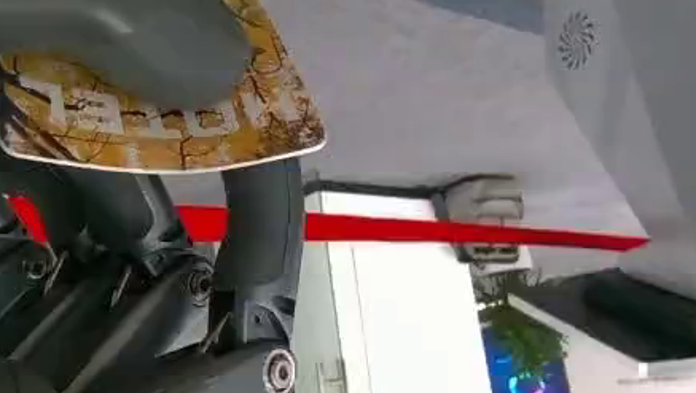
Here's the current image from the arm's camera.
Depth comparison of the point at (x=679, y=180) and the point at (x=582, y=38): the farther is the point at (x=582, y=38).
In this image, the depth of the point at (x=593, y=3) is roughly 115.3cm.
The distance from the camera to the point at (x=672, y=120) comes out to 105.8cm.
